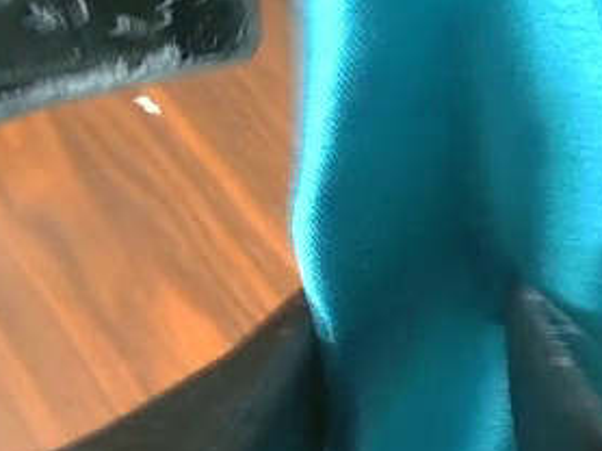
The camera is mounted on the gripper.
real distance the surface at 460,304 to the surface at 89,321:
15.0 centimetres
the surface at 24,423 camera range:
31.0 centimetres
relative depth the surface at 297,22 wrt the surface at 460,304:
3.2 centimetres
depth at the surface at 89,321:
26.1 centimetres
the surface at 445,16 camera range:
12.5 centimetres
depth separation the surface at 146,415 to the surface at 349,202:
2.8 centimetres
